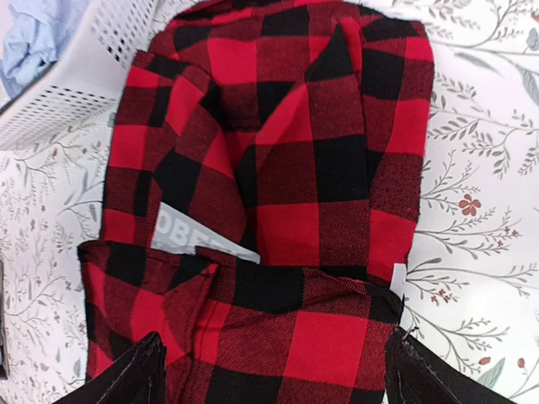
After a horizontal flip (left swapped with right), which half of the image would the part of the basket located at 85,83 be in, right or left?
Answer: Right
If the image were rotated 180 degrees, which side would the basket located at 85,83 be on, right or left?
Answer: Right
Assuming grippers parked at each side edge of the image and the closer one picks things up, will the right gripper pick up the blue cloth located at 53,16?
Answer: No
